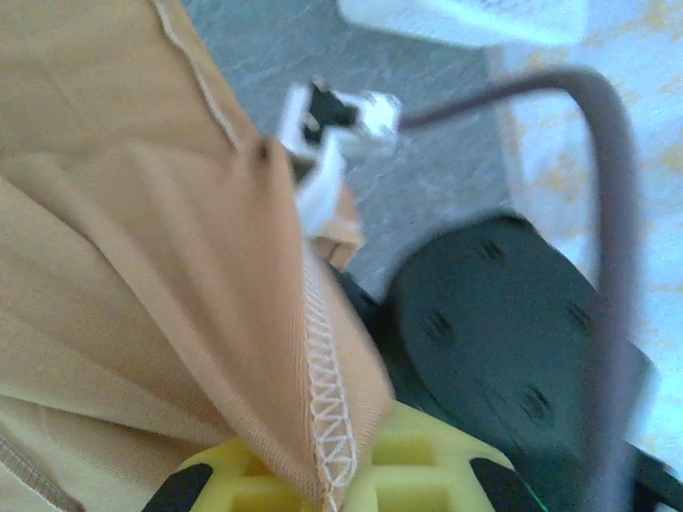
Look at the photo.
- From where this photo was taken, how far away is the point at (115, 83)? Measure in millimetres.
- approx. 258 mm
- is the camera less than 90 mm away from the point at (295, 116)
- nope
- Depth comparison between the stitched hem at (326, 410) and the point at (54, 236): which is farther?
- the point at (54, 236)
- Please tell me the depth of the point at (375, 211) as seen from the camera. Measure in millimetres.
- approx. 380 mm
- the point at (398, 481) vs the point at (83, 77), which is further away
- the point at (83, 77)
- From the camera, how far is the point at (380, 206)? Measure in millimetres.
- approx. 384 mm
